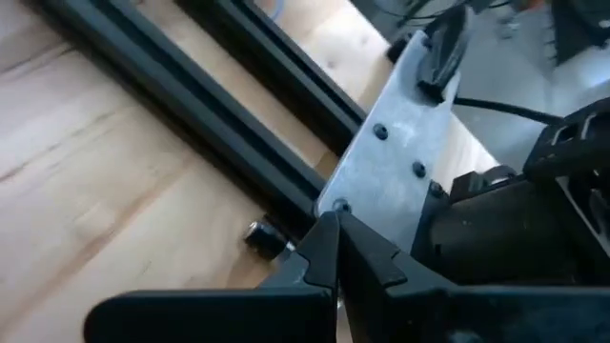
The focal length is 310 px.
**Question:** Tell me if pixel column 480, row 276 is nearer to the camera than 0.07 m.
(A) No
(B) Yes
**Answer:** (A) No

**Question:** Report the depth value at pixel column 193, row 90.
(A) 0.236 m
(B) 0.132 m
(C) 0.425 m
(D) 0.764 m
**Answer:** (B) 0.132 m

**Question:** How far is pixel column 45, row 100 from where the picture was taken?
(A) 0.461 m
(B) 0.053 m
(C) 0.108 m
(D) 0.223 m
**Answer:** (C) 0.108 m

